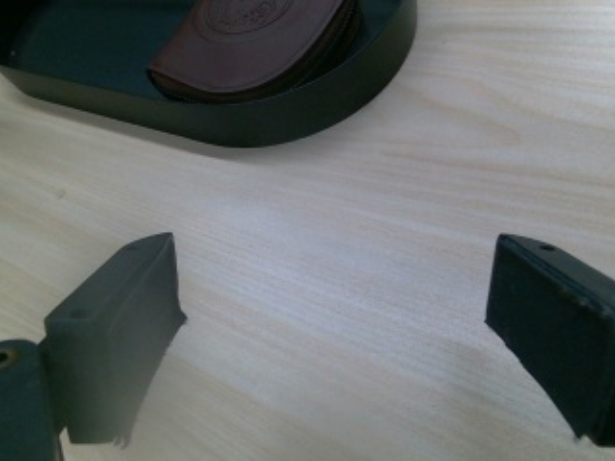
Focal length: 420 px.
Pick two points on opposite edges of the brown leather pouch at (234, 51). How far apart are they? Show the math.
Physical span ≈ 9.2 cm
Opposite edges: (160, 51), (346, 51)
Span in pixels = 346 - 160 = 186 px
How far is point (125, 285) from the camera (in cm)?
7.7
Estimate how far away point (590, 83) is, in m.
0.170
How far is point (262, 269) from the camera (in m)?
0.171
